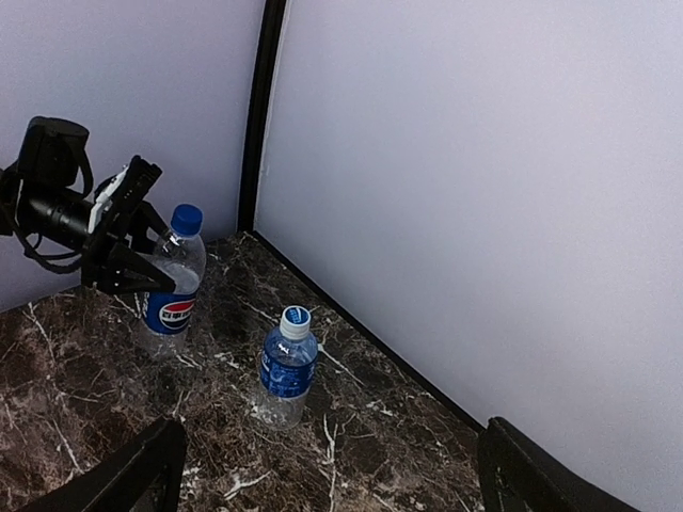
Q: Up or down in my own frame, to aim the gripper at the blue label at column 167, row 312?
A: Move the gripper down.
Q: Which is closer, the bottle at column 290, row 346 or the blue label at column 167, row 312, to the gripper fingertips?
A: My pick is the bottle.
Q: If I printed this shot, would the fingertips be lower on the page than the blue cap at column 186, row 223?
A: Yes.
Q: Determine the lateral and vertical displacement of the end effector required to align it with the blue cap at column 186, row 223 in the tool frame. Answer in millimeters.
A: Go 140mm left and 26mm down.
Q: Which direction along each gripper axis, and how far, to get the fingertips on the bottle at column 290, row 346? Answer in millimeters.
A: You'd move 45mm left, 162mm down and 241mm forward.
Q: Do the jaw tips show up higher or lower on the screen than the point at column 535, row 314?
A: The jaw tips are lower in the shot.
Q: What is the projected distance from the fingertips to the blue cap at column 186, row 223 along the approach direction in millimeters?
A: It's 249mm.
